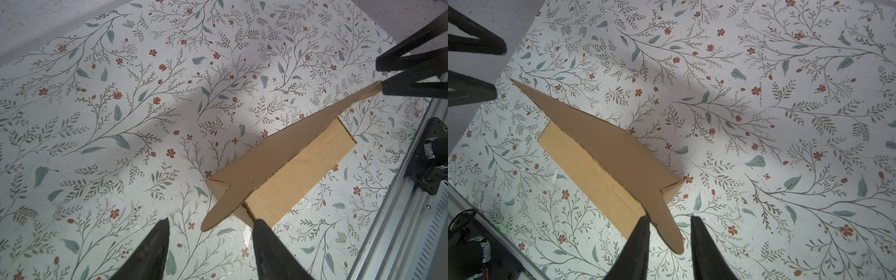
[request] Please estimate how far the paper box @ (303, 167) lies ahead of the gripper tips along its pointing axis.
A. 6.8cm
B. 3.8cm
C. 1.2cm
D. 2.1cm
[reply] A
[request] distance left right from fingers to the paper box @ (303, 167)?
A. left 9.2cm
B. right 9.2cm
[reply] B
